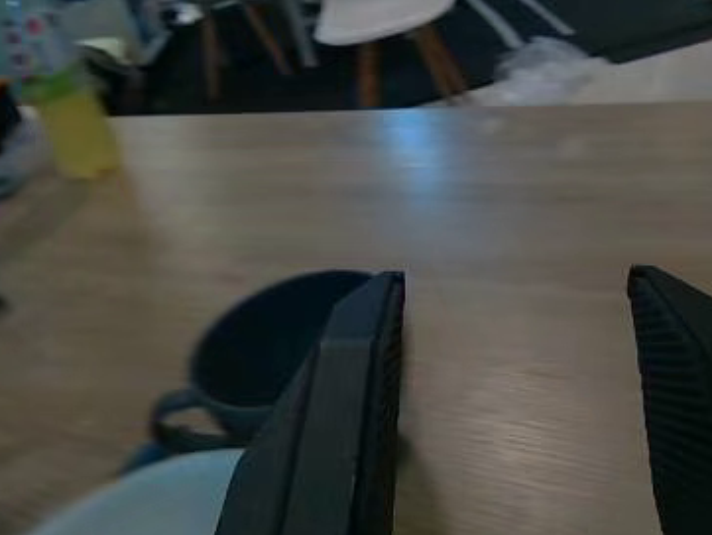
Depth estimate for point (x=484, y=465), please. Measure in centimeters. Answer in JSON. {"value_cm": 32.4}
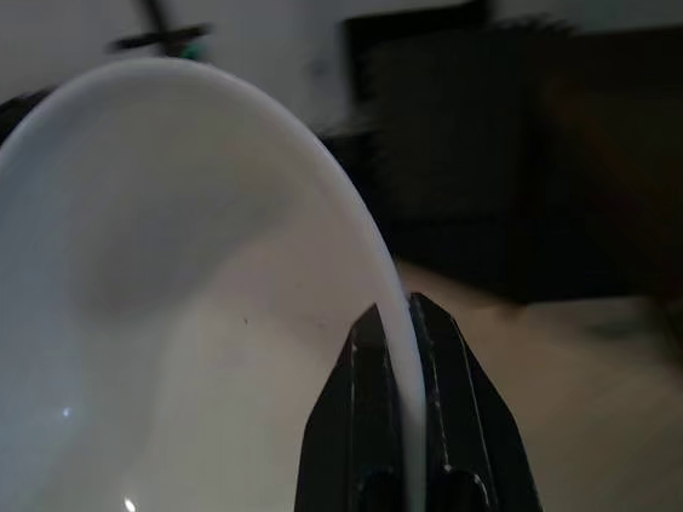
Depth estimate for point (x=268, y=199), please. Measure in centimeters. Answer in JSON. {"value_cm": 10.9}
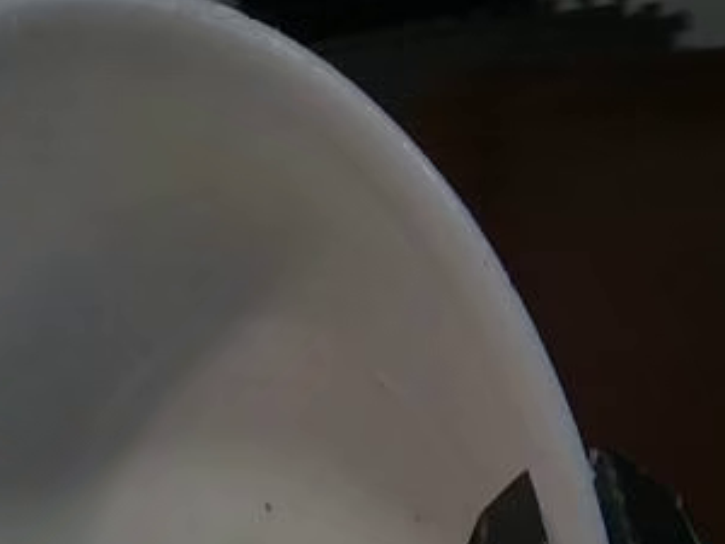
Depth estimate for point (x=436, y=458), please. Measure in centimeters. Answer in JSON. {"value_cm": 10.6}
